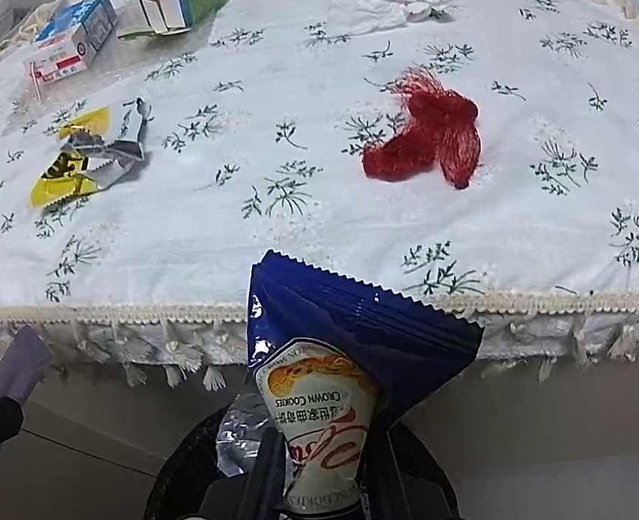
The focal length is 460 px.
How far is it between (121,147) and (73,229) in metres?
0.059

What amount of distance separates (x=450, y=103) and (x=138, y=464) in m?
0.819

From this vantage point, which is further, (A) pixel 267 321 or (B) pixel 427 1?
(B) pixel 427 1

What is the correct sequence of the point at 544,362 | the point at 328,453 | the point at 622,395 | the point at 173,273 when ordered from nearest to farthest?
the point at 328,453
the point at 173,273
the point at 544,362
the point at 622,395

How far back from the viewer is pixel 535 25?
1.055 ft

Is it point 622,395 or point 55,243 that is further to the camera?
point 622,395

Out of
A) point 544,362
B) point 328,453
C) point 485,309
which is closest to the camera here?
point 328,453

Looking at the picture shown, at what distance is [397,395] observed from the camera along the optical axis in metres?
0.114

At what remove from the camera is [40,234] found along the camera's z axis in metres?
0.273

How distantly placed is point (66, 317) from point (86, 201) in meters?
0.085

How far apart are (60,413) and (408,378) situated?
64.2cm

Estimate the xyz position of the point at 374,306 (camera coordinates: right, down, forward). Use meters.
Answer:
(0.014, 0.012, 0.118)

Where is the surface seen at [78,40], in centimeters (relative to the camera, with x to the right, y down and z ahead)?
(-22.9, -22.1, 36.8)

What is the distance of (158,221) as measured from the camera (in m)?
0.252

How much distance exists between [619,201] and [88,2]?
0.515m

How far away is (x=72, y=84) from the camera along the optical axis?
383mm

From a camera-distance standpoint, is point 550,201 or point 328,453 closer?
point 328,453

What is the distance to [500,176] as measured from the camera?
0.758 feet

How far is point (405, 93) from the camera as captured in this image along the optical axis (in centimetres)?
25.8

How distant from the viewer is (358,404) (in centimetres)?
11.1

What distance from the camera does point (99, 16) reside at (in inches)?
15.75

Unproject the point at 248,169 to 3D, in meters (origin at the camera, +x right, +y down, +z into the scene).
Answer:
(-0.041, -0.053, 0.264)

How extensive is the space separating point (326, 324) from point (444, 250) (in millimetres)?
107
